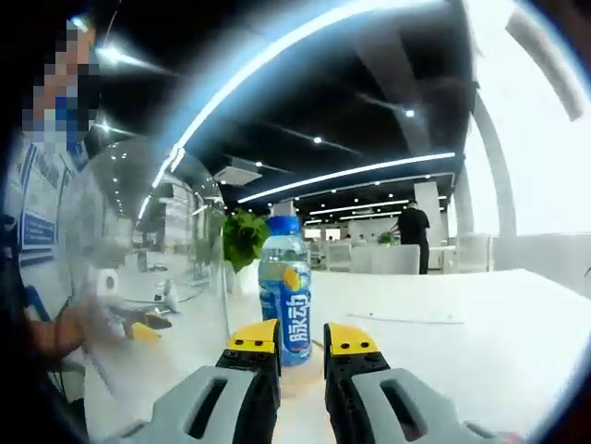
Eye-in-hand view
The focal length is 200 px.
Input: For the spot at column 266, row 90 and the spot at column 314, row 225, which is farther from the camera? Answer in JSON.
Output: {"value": "spot at column 314, row 225"}
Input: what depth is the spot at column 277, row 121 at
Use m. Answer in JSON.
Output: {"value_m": 2.77}
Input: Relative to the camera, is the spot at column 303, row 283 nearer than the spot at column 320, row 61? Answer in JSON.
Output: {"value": true}
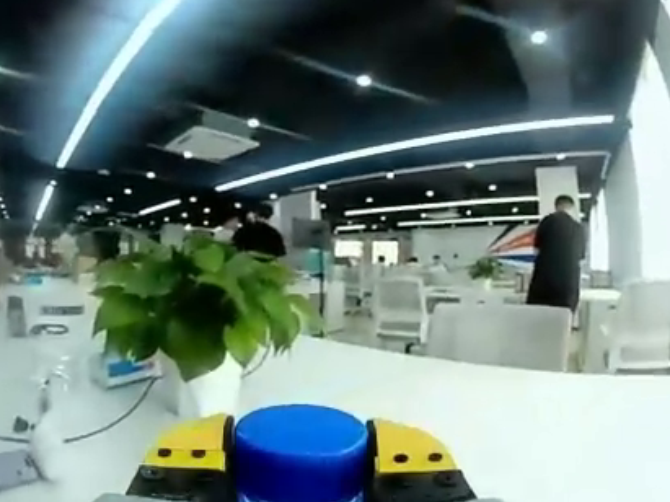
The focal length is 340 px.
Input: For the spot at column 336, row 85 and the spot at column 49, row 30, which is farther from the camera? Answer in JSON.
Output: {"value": "spot at column 336, row 85"}
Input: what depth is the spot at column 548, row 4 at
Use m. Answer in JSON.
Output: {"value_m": 1.76}
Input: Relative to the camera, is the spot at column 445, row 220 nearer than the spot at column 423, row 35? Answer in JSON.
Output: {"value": false}
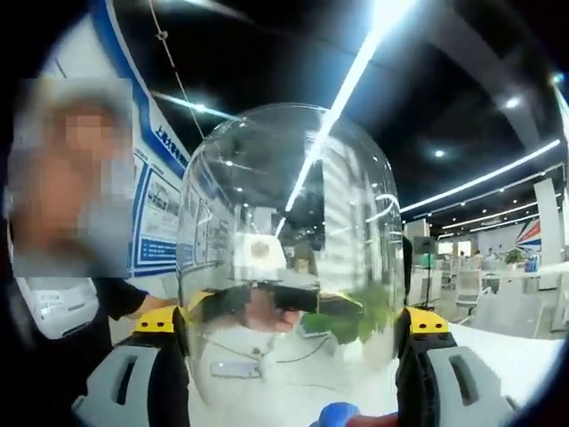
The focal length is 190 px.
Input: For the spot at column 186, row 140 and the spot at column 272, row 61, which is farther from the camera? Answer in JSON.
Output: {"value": "spot at column 186, row 140"}
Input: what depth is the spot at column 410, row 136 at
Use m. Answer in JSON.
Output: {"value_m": 2.19}
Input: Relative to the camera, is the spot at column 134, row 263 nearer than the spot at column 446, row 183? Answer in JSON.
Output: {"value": true}
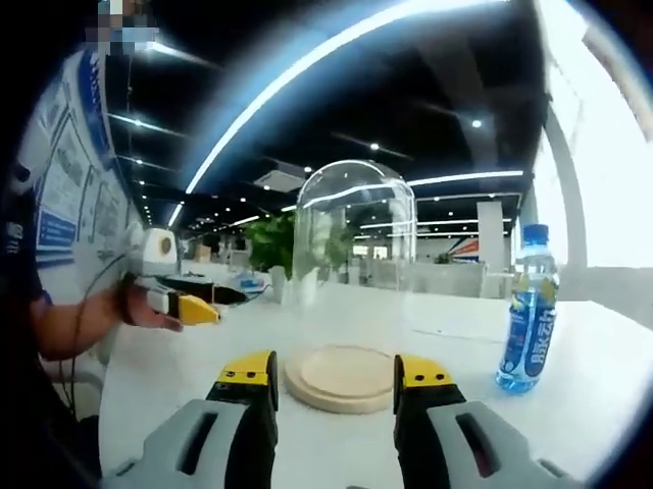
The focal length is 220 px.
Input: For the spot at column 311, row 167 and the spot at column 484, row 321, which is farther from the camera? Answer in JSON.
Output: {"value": "spot at column 311, row 167"}
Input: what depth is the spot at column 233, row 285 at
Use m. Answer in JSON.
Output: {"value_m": 0.78}
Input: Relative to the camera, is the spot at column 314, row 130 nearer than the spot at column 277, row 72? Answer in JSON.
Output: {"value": false}
